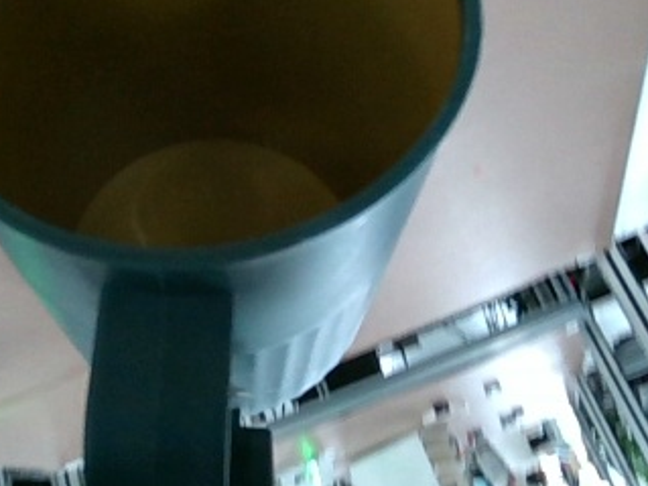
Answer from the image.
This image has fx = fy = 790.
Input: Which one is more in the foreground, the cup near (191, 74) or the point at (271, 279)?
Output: The point at (271, 279).
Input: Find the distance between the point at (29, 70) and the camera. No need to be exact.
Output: Around 137 millimetres.
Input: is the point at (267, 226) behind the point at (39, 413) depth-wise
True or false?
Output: False.
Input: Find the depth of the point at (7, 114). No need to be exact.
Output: Around 134 millimetres.
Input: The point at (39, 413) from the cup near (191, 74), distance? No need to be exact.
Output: Around 1157 millimetres.
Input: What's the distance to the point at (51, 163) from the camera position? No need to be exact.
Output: Around 158 millimetres.
